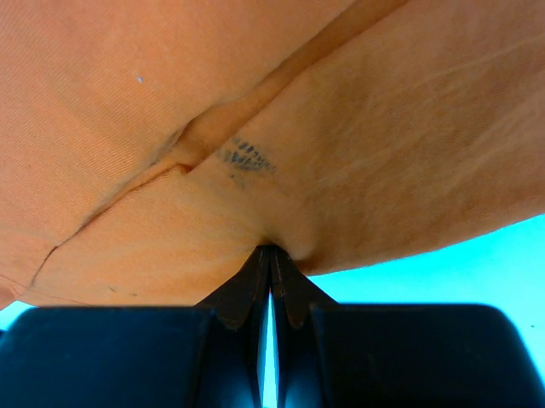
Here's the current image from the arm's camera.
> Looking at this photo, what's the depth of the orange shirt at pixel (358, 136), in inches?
3.7 in
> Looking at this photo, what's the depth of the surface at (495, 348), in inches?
1.2 in
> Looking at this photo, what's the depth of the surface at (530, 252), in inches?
5.4 in
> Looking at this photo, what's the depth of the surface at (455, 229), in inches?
4.5 in
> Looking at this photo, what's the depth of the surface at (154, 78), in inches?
3.1 in
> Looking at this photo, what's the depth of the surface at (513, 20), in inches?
3.0 in
